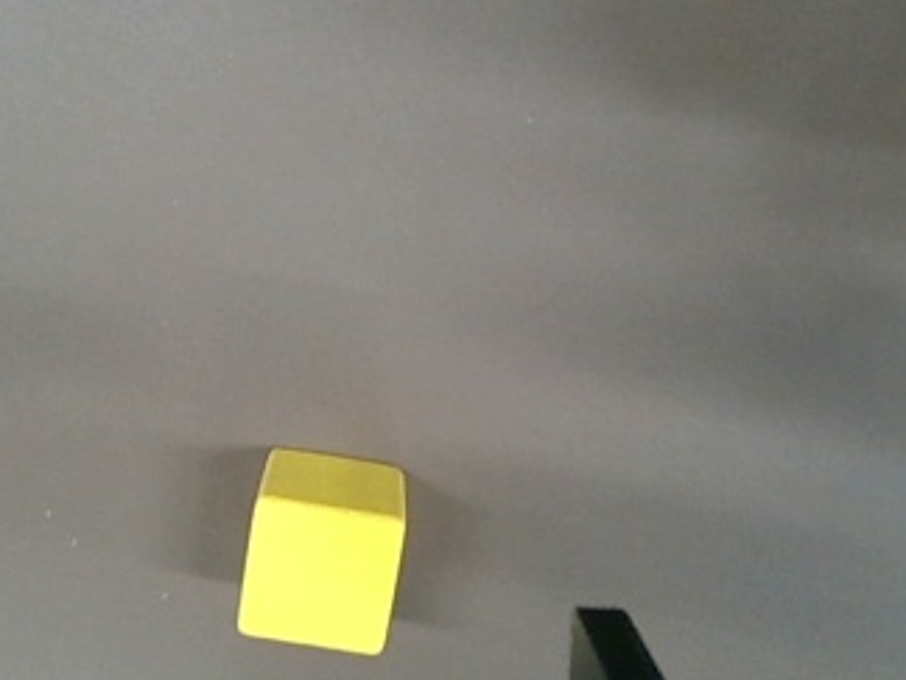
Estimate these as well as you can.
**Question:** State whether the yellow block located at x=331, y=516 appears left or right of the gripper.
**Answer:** Right

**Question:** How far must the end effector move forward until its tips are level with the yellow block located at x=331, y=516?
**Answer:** About 18.5 cm

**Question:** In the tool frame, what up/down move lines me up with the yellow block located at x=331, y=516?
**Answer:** Down by 5.3 cm

